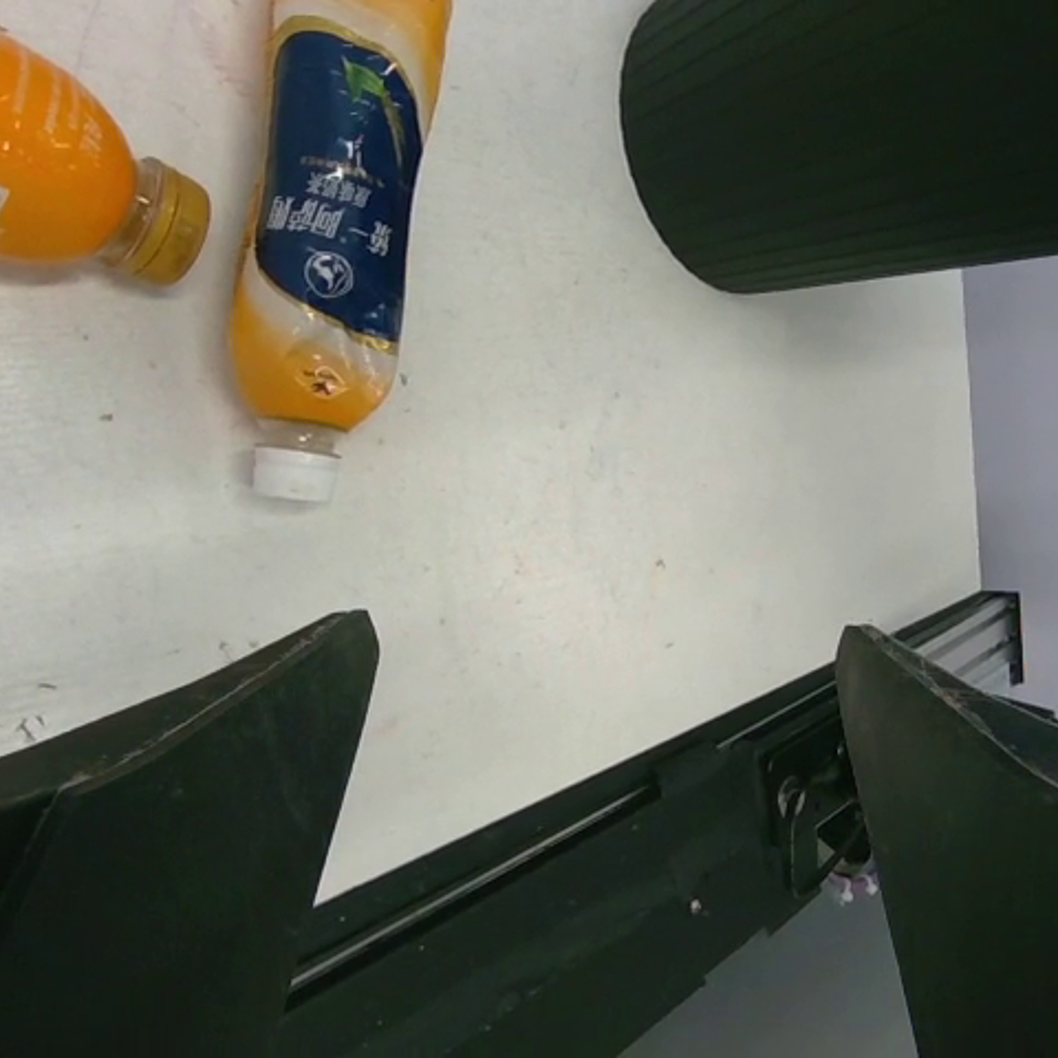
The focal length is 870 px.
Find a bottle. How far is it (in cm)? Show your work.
Position in the image: (358, 65)
Edges: (247, 234), (405, 255)
Apparent span = √((405 - 247)² + (255 - 234)²) = 159 px
Real span ≈ 5.6 cm
Depth = focal length × real span / apparent span = 870 × 5.6 / 159 = 30.6 cm
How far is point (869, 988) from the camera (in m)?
0.69
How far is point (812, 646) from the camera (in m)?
0.62
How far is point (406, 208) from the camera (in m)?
0.34
